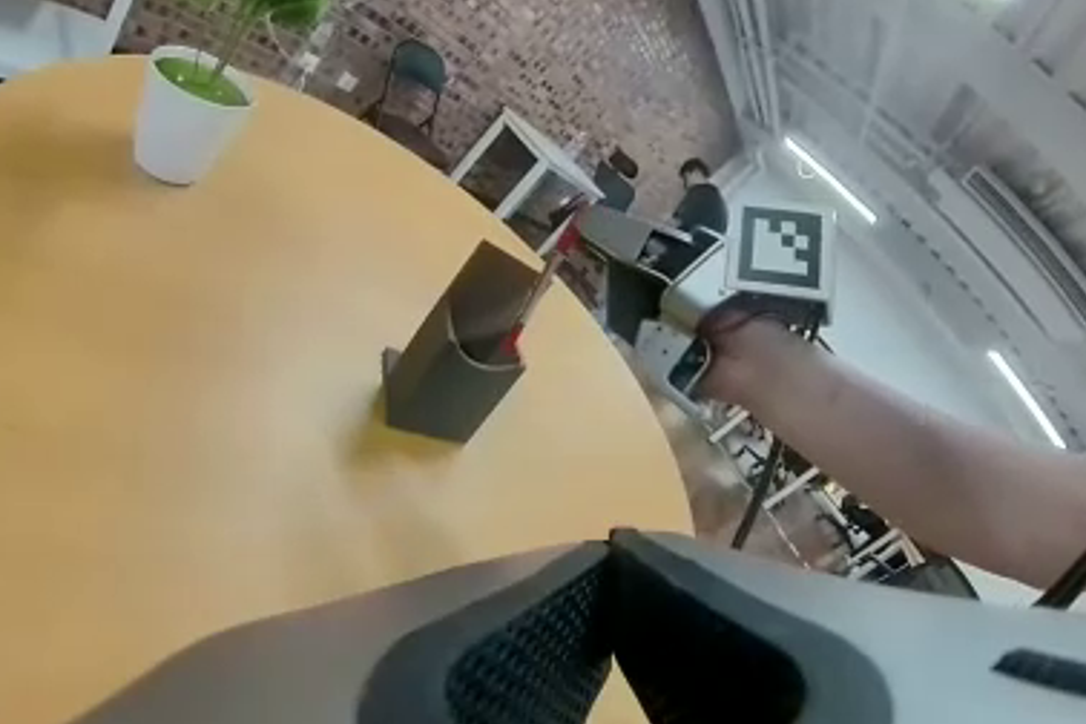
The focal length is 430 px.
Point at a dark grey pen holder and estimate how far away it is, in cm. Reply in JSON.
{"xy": [452, 360], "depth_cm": 33.0}
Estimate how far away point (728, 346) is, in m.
0.269
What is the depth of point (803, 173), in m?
4.180
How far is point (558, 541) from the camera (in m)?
0.386
